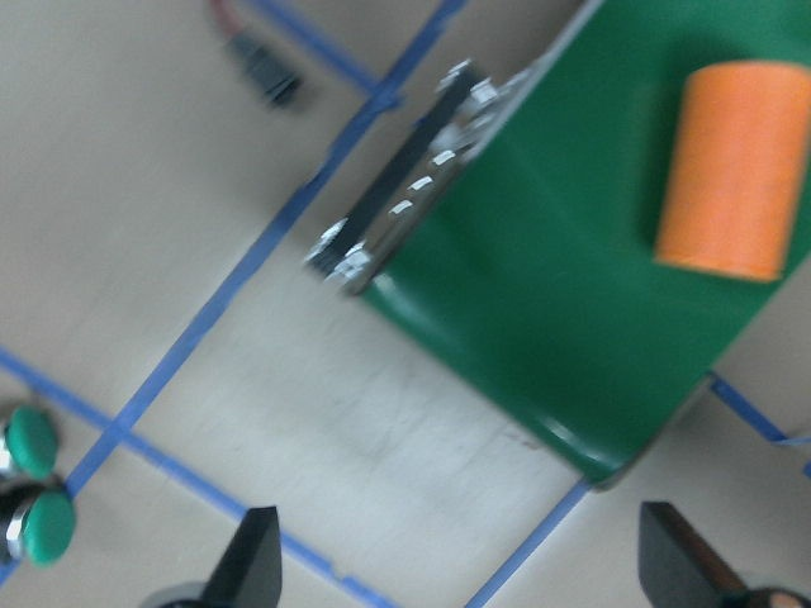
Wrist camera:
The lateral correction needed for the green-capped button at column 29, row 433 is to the left.
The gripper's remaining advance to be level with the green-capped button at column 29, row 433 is 14.9 cm.
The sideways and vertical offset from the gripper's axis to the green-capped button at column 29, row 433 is 21.6 cm left and 2.8 cm down.
